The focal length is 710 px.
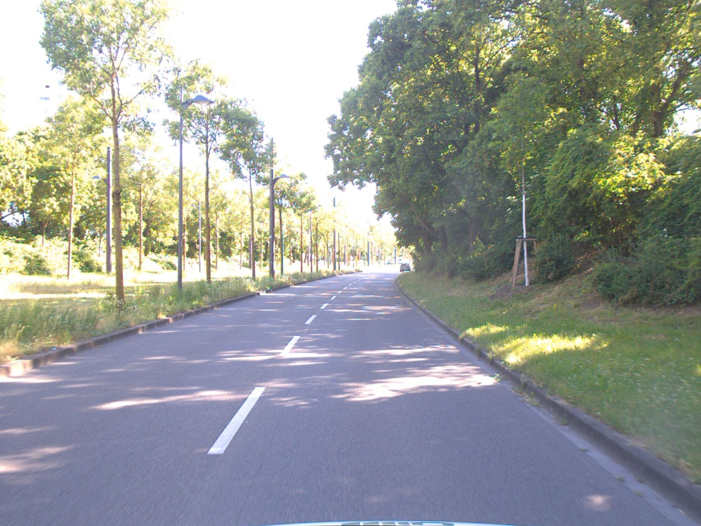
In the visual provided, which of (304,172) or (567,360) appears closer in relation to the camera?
(567,360)

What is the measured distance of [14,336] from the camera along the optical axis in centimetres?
1073

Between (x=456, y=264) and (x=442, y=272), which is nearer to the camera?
(x=456, y=264)

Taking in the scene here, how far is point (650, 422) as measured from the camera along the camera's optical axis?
5909mm

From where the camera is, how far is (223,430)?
642 cm

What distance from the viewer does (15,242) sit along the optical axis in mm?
53620

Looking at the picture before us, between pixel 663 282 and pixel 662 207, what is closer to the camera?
pixel 663 282

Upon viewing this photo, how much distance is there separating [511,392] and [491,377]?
47.9 inches

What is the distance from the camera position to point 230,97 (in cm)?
2591

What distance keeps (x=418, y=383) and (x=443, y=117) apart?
17.4 meters

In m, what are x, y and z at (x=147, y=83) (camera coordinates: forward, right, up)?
(17.12, -4.90, 4.11)

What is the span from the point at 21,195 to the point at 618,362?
55.1 meters

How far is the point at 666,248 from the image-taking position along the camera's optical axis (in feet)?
47.1

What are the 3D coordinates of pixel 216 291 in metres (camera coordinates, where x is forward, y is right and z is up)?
(24.75, -4.69, -0.96)

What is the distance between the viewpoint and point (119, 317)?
48.1 ft

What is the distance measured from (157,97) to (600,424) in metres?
13.8

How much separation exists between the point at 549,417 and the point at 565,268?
1156cm

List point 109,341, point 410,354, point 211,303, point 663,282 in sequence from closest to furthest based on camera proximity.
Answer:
point 410,354 < point 109,341 < point 663,282 < point 211,303

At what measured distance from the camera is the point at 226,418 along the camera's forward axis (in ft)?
23.0

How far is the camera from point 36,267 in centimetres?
5251

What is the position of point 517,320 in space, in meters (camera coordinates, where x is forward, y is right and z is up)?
(14.46, 3.43, -1.13)

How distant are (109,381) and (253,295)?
20611 millimetres

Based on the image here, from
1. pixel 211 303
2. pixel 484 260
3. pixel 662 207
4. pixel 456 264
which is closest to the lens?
pixel 662 207
